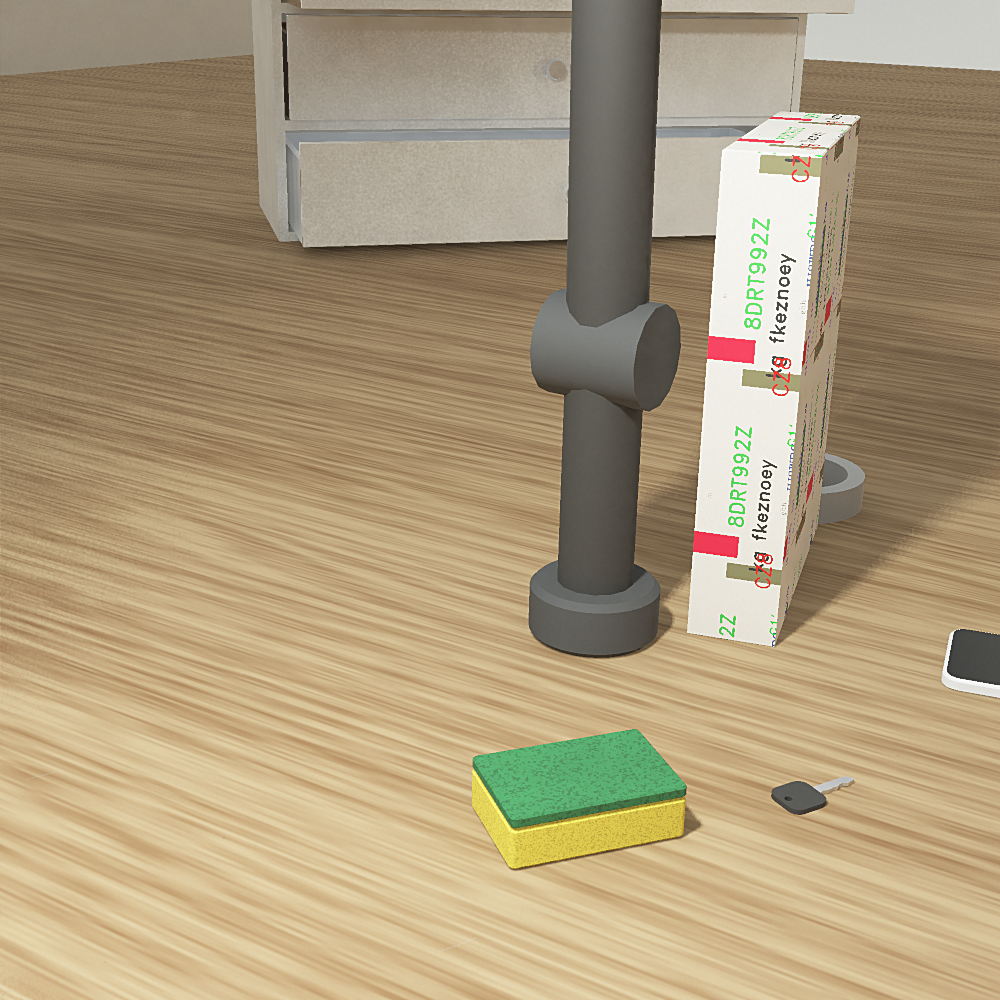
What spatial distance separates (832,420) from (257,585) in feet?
1.941

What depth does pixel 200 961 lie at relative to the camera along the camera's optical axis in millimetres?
606

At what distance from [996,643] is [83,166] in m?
2.139

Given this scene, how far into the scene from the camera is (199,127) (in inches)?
124.49

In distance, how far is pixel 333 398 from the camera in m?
1.341

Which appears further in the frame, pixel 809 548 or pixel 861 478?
pixel 861 478

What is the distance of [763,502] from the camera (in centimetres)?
85.5

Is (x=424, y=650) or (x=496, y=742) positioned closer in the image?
(x=496, y=742)

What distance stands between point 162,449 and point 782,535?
22.20 inches

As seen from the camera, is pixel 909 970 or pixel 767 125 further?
pixel 767 125

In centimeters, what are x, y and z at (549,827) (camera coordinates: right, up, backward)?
(2.3, -14.9, -66.6)

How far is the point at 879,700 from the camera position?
826 mm

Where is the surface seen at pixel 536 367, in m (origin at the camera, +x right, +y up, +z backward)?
(0.021, 0.076, -0.831)

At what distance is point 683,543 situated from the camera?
3.396 ft

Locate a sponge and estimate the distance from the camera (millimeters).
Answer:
(577, 797), 674 millimeters

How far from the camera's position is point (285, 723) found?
789mm

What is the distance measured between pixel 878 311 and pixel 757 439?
923mm

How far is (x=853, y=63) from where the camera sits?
17.078ft
